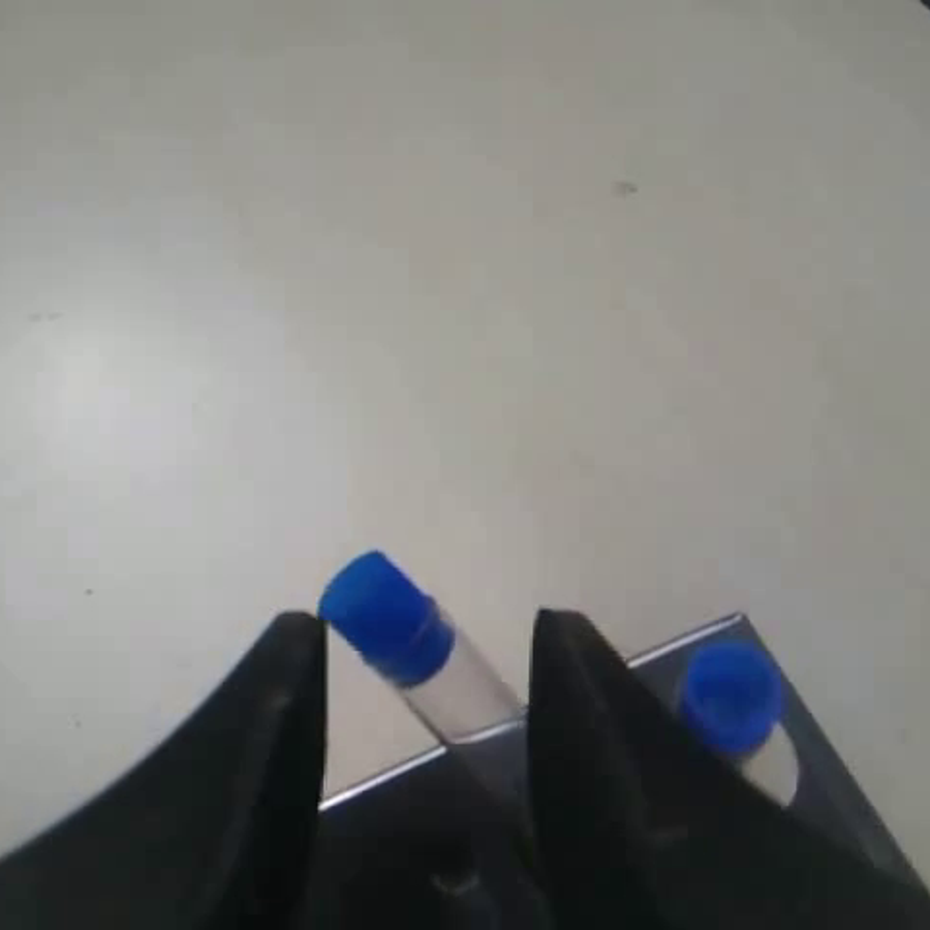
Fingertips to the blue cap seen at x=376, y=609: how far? ~1.7 centimetres
